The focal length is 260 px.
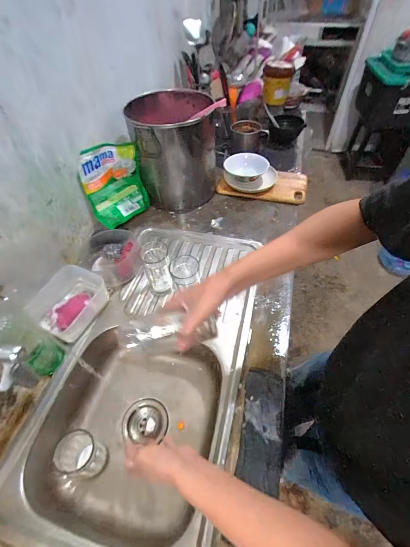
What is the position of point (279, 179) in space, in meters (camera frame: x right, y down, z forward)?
(0.276, -0.352, 0.971)

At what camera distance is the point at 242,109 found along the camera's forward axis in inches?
46.18

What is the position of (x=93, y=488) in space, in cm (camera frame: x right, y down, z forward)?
(-23.3, 44.8, 54.5)

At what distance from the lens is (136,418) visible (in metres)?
0.651

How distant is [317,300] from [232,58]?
56.00 inches

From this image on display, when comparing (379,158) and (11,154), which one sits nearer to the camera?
(11,154)

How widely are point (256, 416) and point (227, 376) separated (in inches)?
3.83

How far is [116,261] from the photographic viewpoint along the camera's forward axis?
74.8 centimetres

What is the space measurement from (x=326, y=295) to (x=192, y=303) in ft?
4.900

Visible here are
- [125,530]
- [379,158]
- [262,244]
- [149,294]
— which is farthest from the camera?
[379,158]

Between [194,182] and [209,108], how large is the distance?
27.4 cm

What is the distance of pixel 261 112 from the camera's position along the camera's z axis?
4.192 feet

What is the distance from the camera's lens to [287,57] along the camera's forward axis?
1.563m

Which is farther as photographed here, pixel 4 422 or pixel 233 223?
pixel 233 223

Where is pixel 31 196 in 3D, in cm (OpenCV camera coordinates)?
(-39.1, -17.4, 58.8)

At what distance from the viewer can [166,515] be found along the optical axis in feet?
1.674

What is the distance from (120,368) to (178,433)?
0.701ft

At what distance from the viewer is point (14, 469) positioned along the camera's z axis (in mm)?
471

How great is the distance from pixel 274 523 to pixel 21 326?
1.753 ft

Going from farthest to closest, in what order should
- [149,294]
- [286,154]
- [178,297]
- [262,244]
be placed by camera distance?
1. [286,154]
2. [262,244]
3. [149,294]
4. [178,297]

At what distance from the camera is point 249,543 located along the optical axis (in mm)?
283

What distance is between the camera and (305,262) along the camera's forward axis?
0.387m

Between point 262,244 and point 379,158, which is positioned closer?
point 262,244
